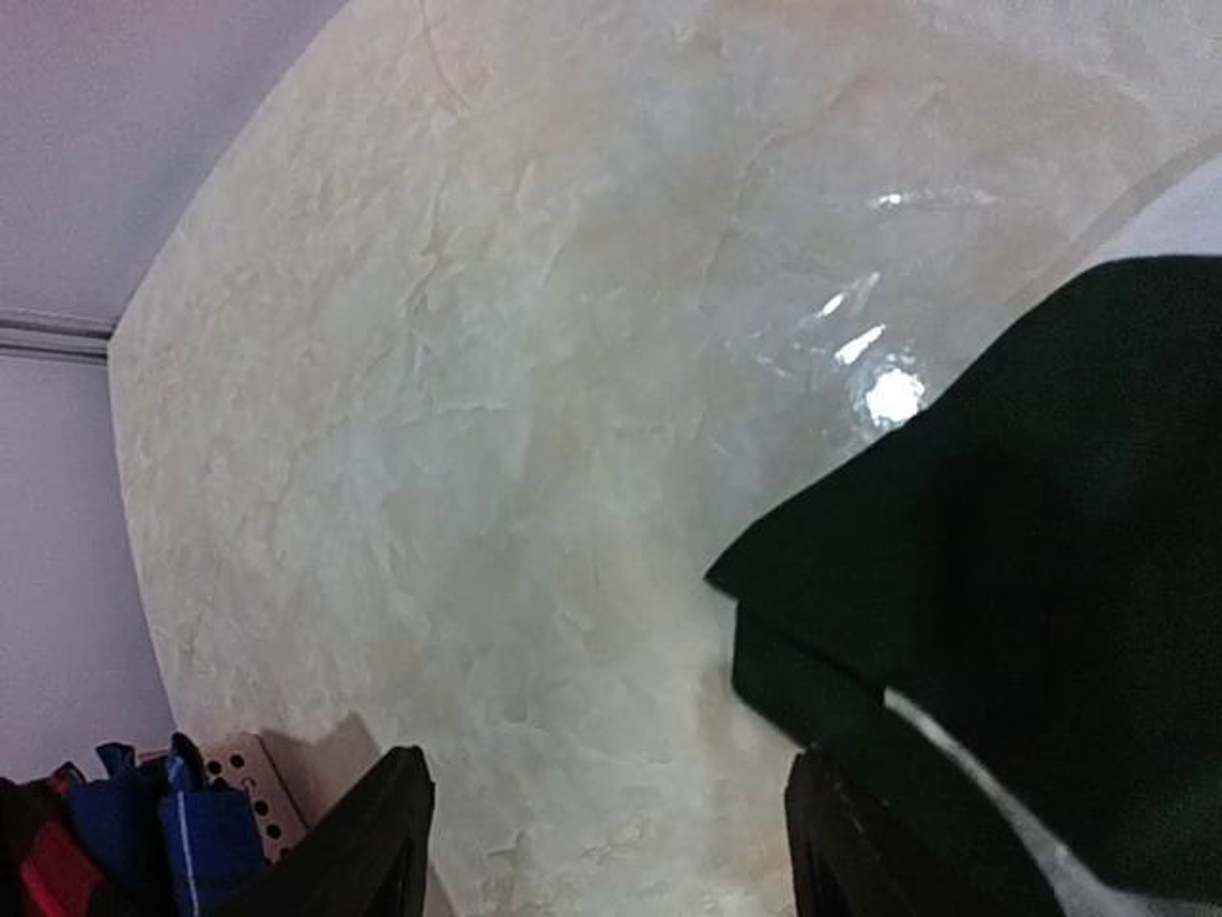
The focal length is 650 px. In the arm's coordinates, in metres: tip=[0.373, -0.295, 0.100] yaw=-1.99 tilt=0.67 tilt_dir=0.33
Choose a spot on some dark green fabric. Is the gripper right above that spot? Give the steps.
Dark green fabric: pixel (1007, 564)
Spot straight below the gripper: (769, 642)
Gap right in the picture ≈ 0.066 m
Gap up in the picture ≈ 0.026 m
Picture right, in the arm's axes = (cos(yaw), sin(yaw)) = (cos(-1.99), sin(-1.99)) = (-0.407, -0.913)
Picture up, in the arm's axes = (-sin(yaw), cos(yaw)) = (0.913, -0.407)
Move = gap right × picture right + gap up × picture up = 0.066 × (-0.407, -0.913) + 0.026 × (0.913, -0.407) = (-0.003, -0.071) m
Goal = tip + move = (0.373, -0.295) + (-0.003, -0.071) = (0.370, -0.366) m
Length of the move = √((-0.003)² + (-0.071)²) = 0.071 m
Lined up (within 0.02 m)? 0.071 ≥ 0.02, so no
